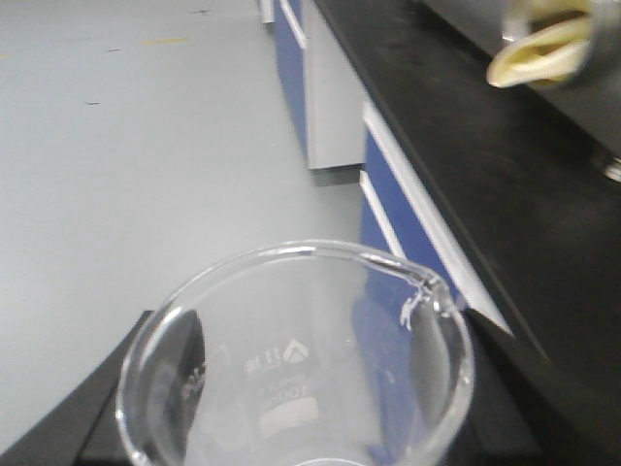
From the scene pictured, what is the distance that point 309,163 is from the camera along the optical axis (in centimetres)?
171.0

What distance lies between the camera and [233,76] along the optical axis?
2.488 m

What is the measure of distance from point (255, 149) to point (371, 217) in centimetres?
115.5

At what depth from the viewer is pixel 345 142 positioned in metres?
1.670

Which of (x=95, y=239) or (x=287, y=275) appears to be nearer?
(x=287, y=275)

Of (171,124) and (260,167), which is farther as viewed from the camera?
(171,124)

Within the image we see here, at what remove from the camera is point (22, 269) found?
1495 millimetres

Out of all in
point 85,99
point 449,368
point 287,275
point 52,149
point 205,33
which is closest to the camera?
point 449,368

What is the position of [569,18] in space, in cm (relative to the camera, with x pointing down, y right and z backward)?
(-23.2, 30.4, -56.6)

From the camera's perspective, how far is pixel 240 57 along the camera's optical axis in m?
2.661

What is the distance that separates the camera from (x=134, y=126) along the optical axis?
83.72 inches

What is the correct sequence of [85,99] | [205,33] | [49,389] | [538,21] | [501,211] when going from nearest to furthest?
[501,211]
[538,21]
[49,389]
[85,99]
[205,33]

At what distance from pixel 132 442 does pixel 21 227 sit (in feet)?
5.979

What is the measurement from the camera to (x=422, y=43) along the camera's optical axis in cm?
83.5

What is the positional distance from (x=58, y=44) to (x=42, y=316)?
2.087 metres

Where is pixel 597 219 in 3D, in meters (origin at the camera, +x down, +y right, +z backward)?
(0.003, 0.294, -0.494)

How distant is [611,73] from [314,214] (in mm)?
1210

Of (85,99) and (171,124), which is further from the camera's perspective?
(85,99)

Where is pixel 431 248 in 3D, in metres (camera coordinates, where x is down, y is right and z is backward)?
(0.042, 0.163, -0.640)

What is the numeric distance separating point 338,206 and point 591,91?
3.893 ft

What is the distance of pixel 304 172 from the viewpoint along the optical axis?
6.074 feet

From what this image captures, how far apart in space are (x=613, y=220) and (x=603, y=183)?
0.060 metres

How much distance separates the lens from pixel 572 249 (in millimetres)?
466
